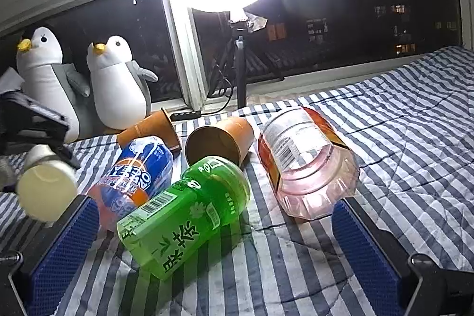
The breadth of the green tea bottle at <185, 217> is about 0.059 m.
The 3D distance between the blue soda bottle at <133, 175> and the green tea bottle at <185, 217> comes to 0.098 m.
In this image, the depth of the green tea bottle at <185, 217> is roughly 0.227 m.
